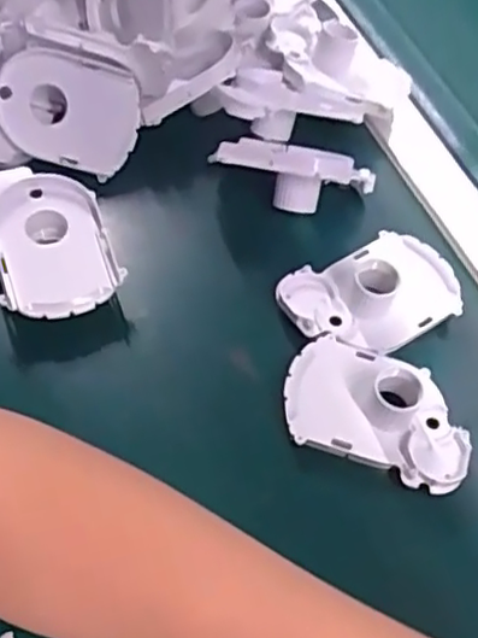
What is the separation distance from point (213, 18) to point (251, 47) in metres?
0.03

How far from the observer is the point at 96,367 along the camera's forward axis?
1.388 feet

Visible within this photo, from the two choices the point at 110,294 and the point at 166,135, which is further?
the point at 166,135

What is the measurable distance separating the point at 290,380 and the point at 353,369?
38 millimetres

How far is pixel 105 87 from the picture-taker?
1.581 feet

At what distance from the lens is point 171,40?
48.8 centimetres

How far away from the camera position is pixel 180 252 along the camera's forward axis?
1.584ft

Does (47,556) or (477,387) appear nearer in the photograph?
(47,556)

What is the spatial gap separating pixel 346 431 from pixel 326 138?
0.21 metres

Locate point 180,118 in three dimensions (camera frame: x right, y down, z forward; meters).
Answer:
(-0.038, -0.126, 0.502)

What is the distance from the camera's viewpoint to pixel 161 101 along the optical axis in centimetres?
49.1

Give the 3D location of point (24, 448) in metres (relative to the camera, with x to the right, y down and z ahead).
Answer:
(-0.081, 0.049, 0.282)

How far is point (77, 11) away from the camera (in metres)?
0.54

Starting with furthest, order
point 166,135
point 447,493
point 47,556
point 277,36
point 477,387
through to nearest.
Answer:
point 277,36 > point 166,135 > point 477,387 > point 447,493 > point 47,556

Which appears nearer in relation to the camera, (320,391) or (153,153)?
(320,391)

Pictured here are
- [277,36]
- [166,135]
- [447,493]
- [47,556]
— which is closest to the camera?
[47,556]

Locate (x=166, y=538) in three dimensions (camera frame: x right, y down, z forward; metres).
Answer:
(-0.026, 0.080, 0.271)

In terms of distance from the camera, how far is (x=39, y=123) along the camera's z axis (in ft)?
1.63

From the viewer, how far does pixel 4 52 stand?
478 millimetres

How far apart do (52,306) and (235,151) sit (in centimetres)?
14.2

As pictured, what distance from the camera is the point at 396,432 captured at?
1.337ft

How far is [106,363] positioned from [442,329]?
0.652 ft

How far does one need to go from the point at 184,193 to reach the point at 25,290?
0.13 meters
